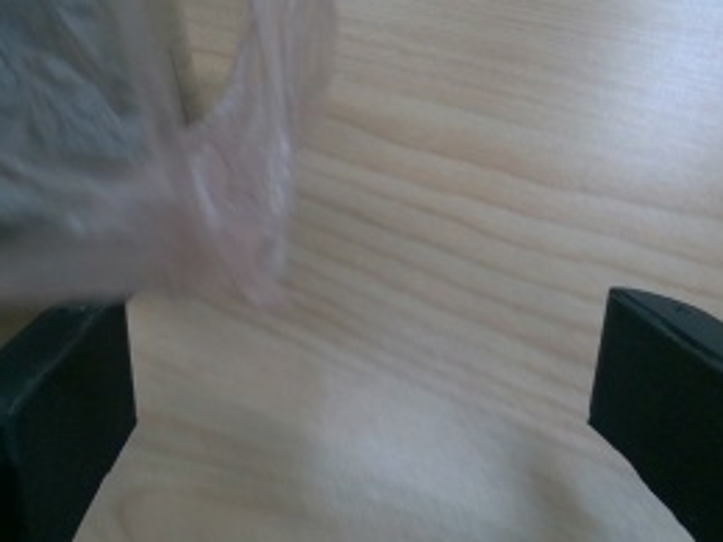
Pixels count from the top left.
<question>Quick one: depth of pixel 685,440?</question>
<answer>7.9 centimeters</answer>
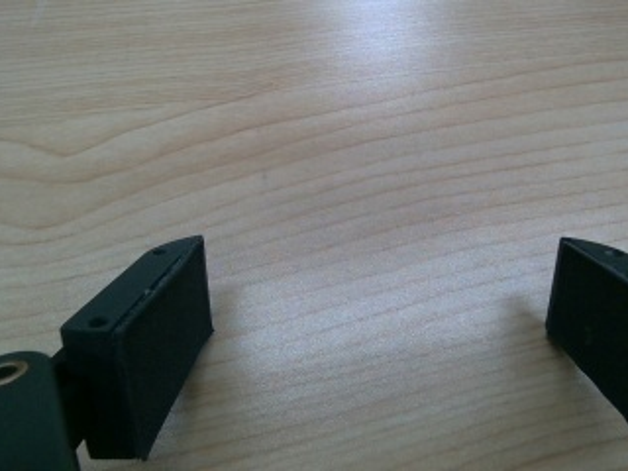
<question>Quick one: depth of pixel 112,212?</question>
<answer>12.3 centimeters</answer>
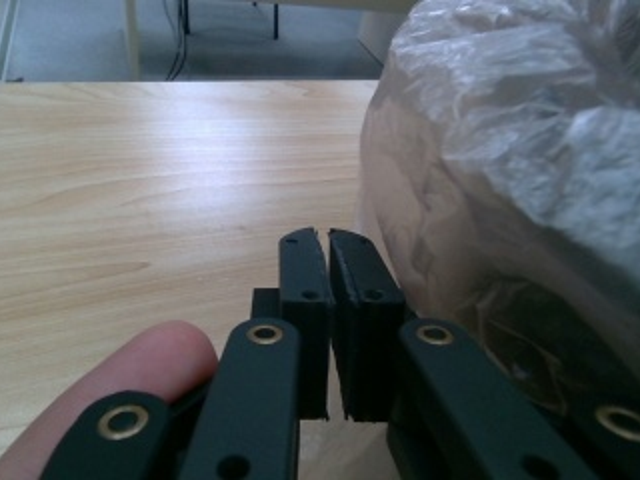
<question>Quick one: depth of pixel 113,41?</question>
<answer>166.2 centimeters</answer>
